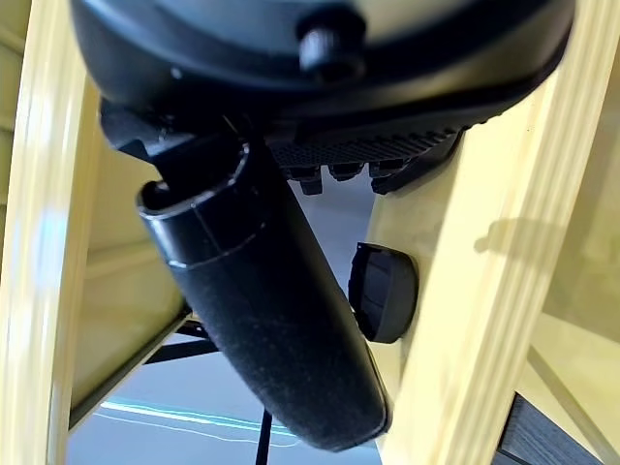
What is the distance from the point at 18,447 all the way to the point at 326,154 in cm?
39.3

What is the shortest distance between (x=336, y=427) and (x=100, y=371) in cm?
37.6

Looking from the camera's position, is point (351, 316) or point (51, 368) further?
point (51, 368)

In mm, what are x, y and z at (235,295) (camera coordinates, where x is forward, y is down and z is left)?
(63, 13, 16)

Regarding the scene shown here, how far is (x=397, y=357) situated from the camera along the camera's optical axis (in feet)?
1.342

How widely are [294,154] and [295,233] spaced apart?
23 millimetres

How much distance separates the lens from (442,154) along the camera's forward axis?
37.6cm

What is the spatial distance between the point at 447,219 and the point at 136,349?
477 mm

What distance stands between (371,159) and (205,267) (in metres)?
0.053

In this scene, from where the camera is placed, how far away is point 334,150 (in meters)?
0.076

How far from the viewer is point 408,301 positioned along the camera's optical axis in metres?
0.388

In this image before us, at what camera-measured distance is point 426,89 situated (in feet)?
0.186

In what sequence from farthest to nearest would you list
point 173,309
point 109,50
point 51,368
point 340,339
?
point 173,309 → point 51,368 → point 340,339 → point 109,50

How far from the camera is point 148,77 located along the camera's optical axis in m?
0.050

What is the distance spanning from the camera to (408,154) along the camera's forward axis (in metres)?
0.083

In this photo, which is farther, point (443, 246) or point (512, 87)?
point (443, 246)

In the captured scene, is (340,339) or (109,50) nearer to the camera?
(109,50)

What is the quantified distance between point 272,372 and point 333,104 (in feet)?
0.205

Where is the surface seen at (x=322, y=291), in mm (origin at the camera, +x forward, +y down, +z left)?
(71, 13, -3)

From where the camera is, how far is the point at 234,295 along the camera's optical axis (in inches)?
2.48

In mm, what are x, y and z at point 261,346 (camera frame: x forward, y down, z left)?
(69, 26, 11)

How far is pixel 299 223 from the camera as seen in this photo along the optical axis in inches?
2.63

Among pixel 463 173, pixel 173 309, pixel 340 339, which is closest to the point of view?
pixel 340 339
